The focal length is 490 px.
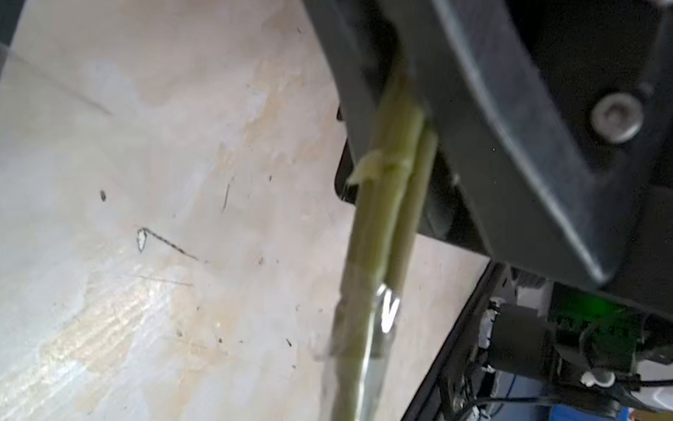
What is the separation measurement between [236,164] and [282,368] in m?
0.102

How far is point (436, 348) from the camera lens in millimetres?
418

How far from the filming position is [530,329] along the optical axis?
18.18 inches

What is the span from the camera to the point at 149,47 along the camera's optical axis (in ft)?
0.574

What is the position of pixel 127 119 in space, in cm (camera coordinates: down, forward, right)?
(-2.9, 17.0, -7.2)

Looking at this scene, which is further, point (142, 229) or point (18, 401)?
point (142, 229)

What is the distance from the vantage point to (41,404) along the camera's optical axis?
0.150 meters

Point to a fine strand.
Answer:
(49, 77)

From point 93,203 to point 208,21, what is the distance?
81mm

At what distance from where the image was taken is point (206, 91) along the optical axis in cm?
19.7

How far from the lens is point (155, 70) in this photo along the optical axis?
178 mm

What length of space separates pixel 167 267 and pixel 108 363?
3.9cm

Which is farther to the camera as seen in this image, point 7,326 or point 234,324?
point 234,324

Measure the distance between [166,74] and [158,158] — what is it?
1.13 inches

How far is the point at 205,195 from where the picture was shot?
7.88 inches

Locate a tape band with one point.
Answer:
(369, 339)

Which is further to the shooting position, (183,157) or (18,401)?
(183,157)

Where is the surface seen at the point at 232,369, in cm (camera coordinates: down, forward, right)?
(6.8, 21.9, -4.8)

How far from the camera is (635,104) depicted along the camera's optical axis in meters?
0.084
